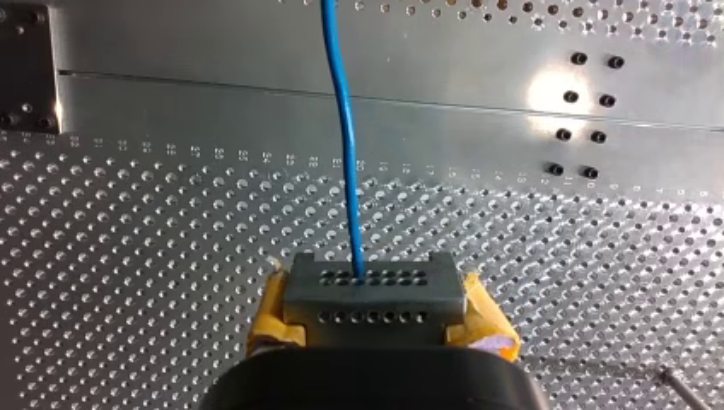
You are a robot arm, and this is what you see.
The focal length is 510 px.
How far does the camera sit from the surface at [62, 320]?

19.0 inches

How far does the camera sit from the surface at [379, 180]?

17.4 inches

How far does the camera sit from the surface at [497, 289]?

18.8 inches

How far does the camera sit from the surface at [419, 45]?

16.1 inches

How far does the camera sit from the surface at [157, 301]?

18.8 inches

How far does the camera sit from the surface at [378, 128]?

16.9 inches

